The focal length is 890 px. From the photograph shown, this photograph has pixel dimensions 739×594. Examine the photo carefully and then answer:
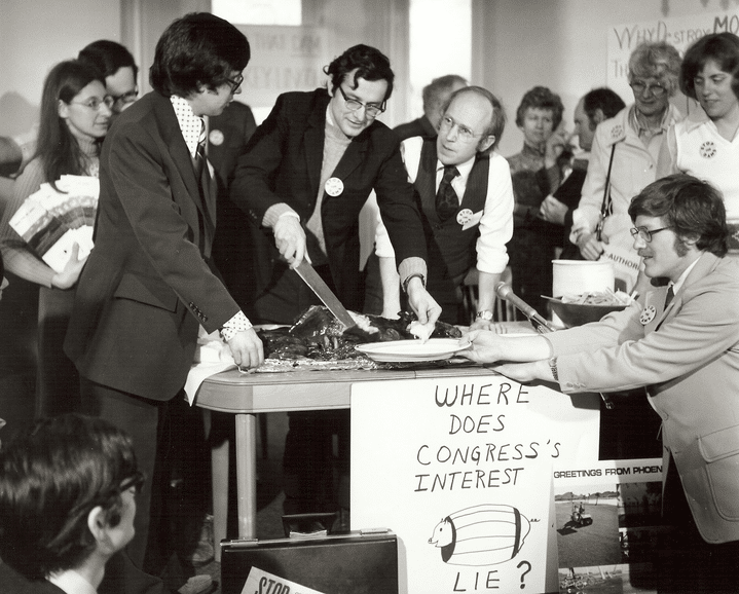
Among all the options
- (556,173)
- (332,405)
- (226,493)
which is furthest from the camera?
(556,173)

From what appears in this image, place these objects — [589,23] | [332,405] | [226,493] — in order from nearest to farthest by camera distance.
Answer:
[332,405] → [226,493] → [589,23]

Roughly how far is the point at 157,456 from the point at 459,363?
1.15m

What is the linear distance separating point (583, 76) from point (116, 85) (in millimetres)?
3803

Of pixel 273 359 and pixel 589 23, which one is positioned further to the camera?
pixel 589 23

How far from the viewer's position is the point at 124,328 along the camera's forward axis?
229cm

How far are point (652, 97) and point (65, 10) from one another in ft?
13.2

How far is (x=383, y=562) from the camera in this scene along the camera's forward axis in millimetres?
2227

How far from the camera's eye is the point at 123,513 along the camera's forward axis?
1.54 m

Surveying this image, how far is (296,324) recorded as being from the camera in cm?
257

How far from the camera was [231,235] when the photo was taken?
145 inches

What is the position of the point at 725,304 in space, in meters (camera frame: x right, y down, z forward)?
(0.88, 0.02, 2.19)

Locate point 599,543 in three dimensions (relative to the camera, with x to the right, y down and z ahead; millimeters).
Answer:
(645, 690, 2492)

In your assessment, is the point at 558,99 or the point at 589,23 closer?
the point at 558,99

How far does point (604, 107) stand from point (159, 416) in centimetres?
343

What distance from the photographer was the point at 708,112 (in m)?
3.41

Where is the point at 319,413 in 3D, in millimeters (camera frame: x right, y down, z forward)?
(-180, 418, 3186)

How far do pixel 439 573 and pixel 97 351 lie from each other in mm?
1092

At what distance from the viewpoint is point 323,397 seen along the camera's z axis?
7.47ft

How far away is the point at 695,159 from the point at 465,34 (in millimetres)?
3875

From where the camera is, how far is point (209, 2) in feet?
21.6

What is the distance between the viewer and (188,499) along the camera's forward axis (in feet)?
12.6

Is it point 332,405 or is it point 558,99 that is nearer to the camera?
point 332,405
